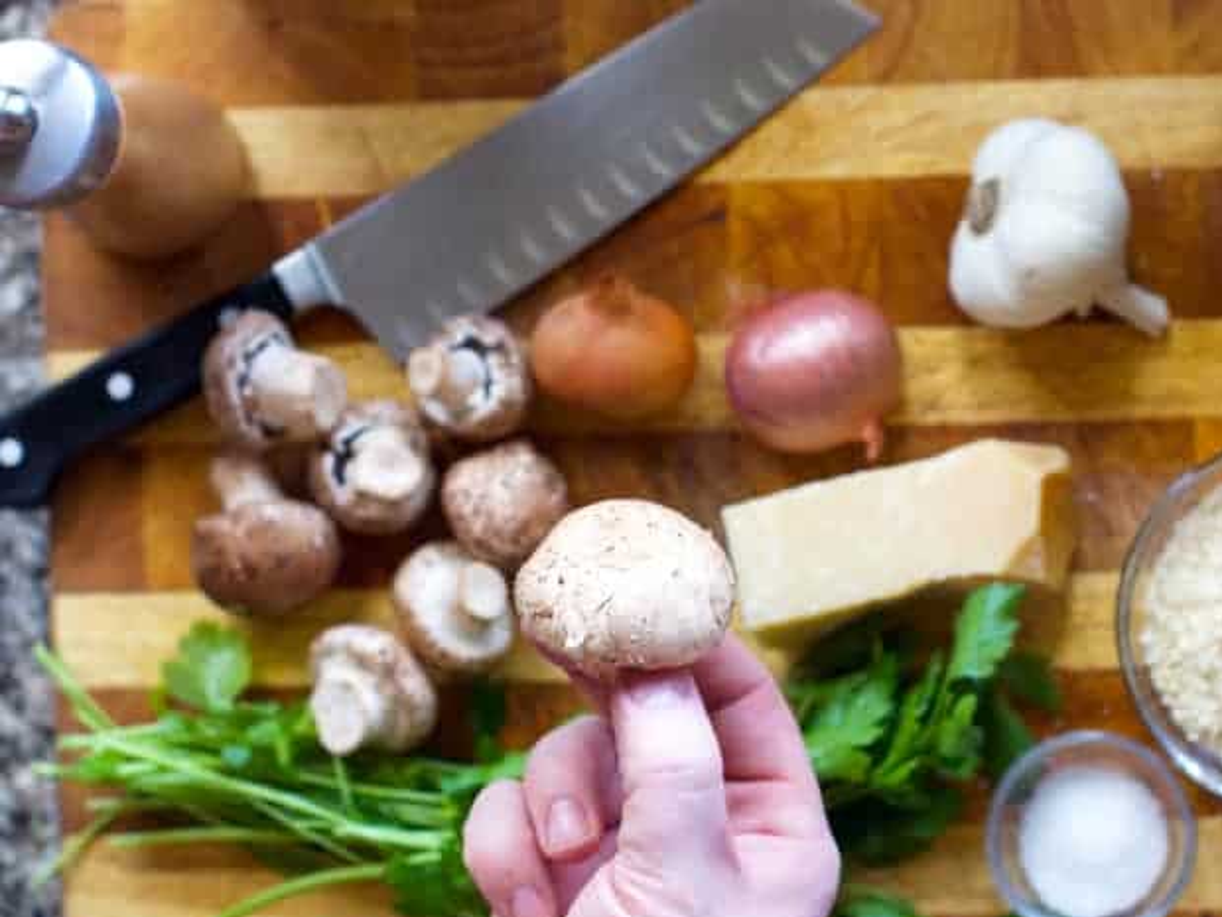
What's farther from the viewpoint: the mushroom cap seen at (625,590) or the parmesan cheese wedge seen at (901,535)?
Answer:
the parmesan cheese wedge
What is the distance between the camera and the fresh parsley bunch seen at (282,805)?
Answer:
about 0.699 m
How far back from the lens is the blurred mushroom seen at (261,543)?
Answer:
about 0.685 m
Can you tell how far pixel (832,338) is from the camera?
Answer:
about 0.681 m
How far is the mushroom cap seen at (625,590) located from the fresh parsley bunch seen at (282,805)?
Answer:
about 0.208 m
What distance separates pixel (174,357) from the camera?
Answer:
about 0.705 m
